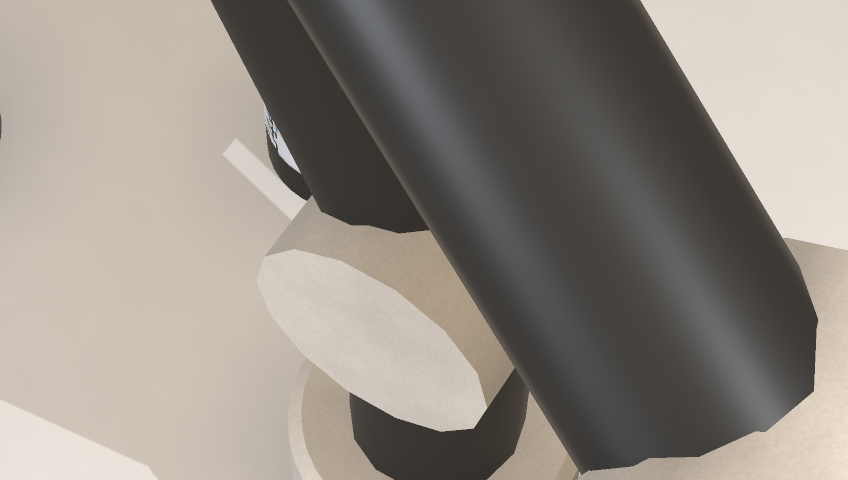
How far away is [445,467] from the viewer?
0.590 m

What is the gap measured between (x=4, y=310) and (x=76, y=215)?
4.0cm

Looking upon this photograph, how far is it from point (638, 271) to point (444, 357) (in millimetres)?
162

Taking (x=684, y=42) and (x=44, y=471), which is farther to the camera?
(x=684, y=42)

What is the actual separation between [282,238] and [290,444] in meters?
0.117

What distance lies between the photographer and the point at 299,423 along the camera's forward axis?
615mm

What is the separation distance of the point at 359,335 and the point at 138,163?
0.205 meters

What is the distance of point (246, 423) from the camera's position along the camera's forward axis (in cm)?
65.3

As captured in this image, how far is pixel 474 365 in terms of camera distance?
0.497 metres

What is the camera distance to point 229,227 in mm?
689

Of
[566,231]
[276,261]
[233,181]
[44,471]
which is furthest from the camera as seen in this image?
[233,181]

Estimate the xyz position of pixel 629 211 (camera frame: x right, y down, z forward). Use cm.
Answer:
(3.3, -0.5, 34.2)

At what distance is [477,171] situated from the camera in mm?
344

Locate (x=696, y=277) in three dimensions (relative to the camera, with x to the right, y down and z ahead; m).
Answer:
(0.044, 0.006, 0.345)

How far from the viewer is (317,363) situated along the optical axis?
0.545m

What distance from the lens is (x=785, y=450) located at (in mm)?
345

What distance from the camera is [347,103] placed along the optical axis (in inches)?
18.39

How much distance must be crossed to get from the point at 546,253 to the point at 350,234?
0.515 feet

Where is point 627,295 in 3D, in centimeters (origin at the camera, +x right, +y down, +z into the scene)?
(3.3, 0.9, 34.4)

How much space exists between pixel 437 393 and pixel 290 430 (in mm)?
108

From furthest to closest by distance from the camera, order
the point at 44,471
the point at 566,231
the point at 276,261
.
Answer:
1. the point at 44,471
2. the point at 276,261
3. the point at 566,231

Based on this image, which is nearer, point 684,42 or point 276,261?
point 276,261
